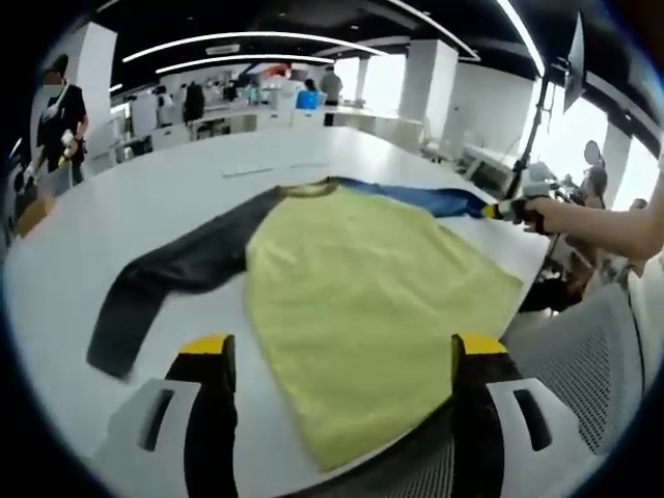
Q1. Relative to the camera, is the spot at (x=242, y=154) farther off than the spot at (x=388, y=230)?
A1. yes

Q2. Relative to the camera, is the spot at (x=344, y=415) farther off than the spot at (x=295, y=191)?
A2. no

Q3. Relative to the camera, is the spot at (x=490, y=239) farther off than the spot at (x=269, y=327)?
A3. yes

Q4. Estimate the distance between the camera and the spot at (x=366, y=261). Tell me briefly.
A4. 28.2 cm from the camera.

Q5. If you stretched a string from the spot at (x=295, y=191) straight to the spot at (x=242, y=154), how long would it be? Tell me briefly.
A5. That's roughly 36.1 cm.

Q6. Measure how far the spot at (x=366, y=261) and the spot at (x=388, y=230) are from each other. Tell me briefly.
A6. roughly 8.6 cm

